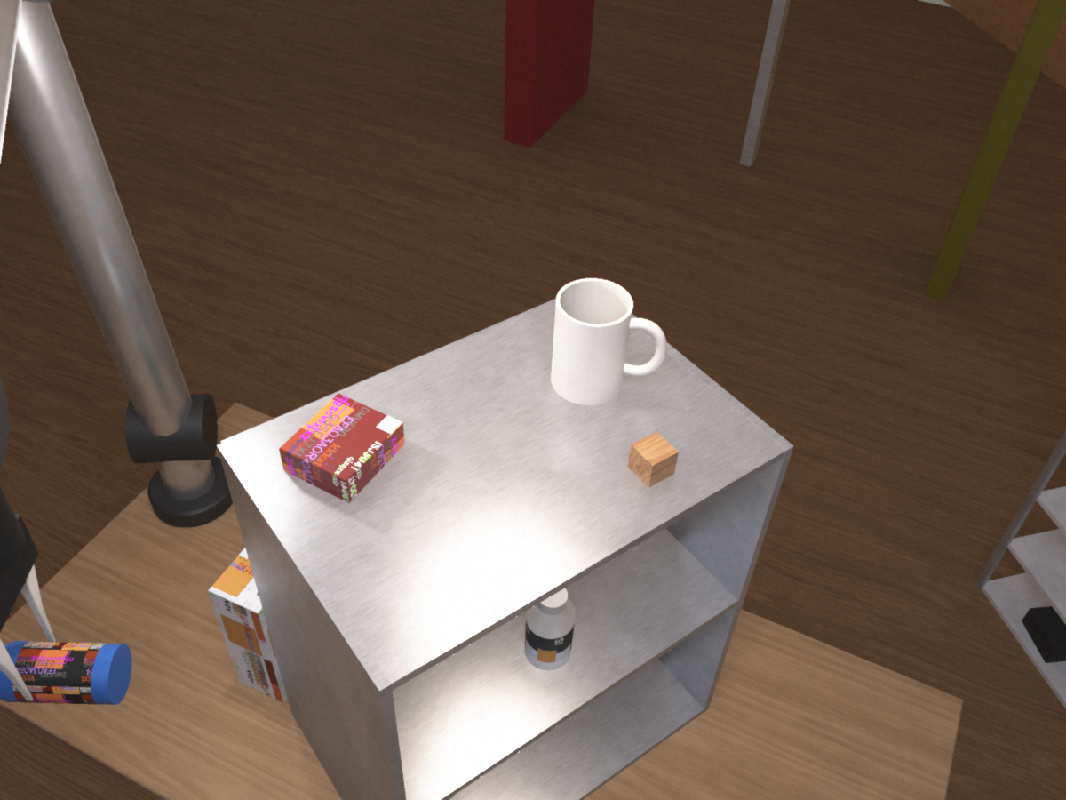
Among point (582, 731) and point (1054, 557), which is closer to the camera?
point (582, 731)

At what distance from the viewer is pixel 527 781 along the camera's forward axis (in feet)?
3.78

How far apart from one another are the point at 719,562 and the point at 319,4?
4.08 metres

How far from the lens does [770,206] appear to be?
3.34 meters

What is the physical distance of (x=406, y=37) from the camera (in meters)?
4.21

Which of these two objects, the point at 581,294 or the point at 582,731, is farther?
the point at 582,731

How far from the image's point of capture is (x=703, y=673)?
1.19 m

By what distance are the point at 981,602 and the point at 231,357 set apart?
2001mm

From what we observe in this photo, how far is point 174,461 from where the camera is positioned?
135.0 centimetres

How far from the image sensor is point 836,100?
12.898ft

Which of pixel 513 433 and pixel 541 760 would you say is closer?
pixel 513 433

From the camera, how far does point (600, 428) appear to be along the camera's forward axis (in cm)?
90.6

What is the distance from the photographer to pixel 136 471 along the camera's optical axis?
93.59 inches

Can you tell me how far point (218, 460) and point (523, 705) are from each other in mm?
721

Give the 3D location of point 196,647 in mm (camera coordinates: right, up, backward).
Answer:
(-443, -326, -1276)

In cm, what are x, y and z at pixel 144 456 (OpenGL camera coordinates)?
(-53.2, -7.7, -132.4)

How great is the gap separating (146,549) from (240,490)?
0.61 metres
